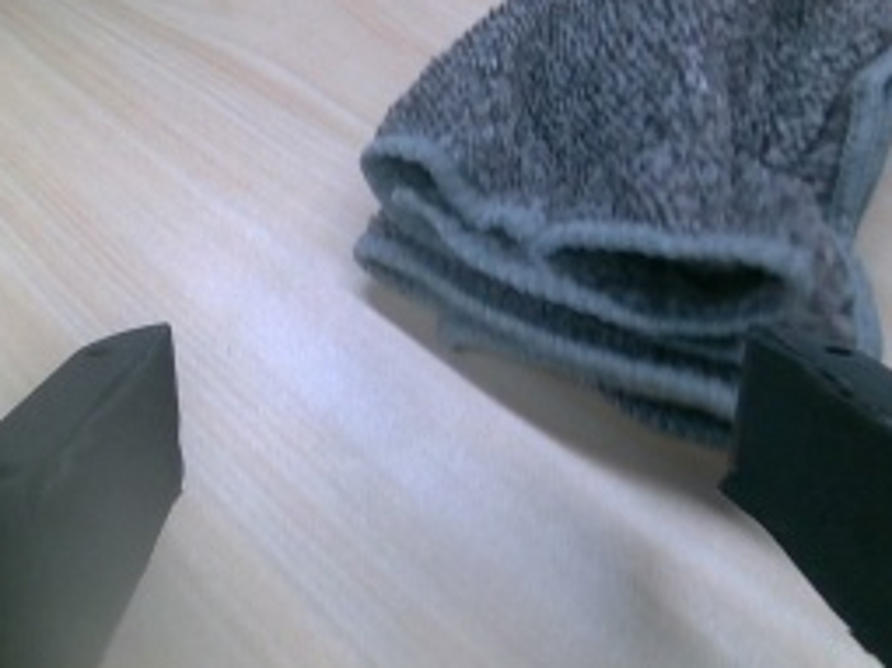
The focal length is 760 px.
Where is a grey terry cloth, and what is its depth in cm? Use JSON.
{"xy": [624, 155], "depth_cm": 13.2}
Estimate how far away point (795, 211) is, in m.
0.103
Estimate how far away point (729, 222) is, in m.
0.117
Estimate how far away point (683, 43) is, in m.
0.138
